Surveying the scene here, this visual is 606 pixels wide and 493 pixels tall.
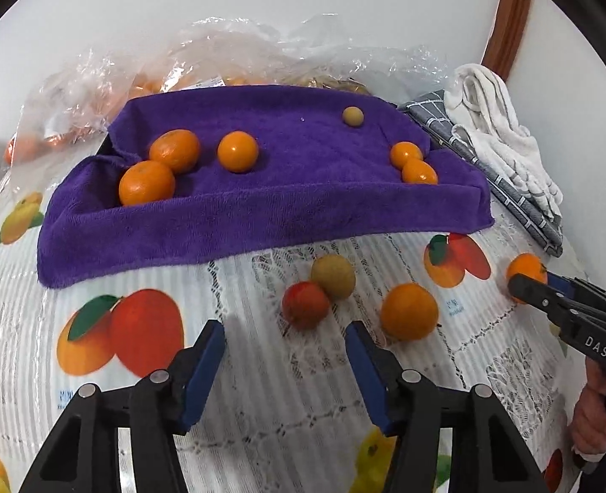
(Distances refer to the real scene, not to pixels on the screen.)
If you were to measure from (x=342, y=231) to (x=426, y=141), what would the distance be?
182 mm

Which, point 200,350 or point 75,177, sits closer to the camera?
point 200,350

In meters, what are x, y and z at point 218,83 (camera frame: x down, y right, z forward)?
(-0.207, -0.102, 0.270)

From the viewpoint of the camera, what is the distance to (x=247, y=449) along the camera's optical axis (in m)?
0.088

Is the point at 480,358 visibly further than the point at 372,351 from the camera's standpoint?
Yes

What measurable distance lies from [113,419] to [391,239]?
0.629 feet

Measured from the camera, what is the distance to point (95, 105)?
0.199m

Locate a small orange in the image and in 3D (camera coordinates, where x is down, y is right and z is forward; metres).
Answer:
[409,311], at (0.032, 0.054, 0.121)

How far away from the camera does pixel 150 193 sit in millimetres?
141

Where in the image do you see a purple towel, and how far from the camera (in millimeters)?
[272,202], 140 millimeters

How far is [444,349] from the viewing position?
0.136 m

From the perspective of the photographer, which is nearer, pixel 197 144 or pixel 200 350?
pixel 200 350

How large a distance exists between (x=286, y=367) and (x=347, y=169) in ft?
0.579

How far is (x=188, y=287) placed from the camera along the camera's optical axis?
134 mm

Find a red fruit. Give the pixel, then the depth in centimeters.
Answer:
(305, 304), 12.1 centimeters

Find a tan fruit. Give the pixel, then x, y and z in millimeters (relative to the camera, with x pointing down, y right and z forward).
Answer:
(333, 276), at (15, 16, 134)

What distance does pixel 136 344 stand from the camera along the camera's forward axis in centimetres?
10.6

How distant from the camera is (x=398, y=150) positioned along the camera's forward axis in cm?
23.6

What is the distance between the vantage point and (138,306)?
0.119m

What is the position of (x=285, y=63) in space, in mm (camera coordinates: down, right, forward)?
(-250, -19, 292)

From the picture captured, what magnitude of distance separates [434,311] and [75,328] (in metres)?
0.200
